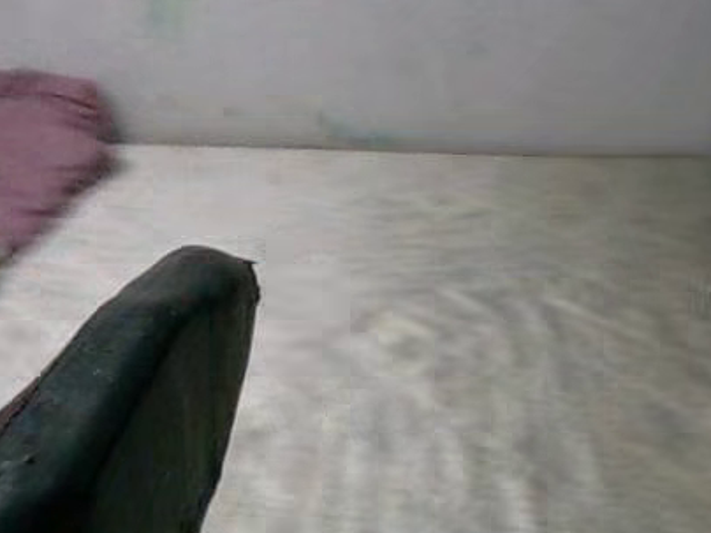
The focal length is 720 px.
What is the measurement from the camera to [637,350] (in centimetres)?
83.7

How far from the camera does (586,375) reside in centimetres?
80.1

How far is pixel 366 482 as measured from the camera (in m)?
0.675

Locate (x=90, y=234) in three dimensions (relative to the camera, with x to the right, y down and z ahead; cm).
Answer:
(-39.2, -4.9, 112.3)

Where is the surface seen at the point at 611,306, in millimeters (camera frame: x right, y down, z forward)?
(334, 54, 917)

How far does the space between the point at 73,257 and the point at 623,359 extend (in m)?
0.758

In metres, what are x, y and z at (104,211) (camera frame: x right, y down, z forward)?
(-0.396, -0.088, 1.192)

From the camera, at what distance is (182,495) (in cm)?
8.1

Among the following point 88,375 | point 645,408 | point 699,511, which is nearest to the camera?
point 88,375

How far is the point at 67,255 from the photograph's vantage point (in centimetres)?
106.8

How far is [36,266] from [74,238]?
87 millimetres

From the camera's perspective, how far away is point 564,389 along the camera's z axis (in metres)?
0.780

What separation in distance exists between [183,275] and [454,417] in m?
0.689

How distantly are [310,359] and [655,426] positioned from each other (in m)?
0.382

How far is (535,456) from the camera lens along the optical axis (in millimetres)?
695

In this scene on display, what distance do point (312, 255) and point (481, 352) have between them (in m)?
0.317

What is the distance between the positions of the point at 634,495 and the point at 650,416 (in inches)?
4.65

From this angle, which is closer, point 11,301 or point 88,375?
point 88,375

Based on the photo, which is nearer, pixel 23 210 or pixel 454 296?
pixel 454 296

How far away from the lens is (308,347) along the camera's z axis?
0.861m

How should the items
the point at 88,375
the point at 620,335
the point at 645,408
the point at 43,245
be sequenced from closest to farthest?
the point at 88,375 < the point at 645,408 < the point at 620,335 < the point at 43,245

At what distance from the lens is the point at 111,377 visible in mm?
69
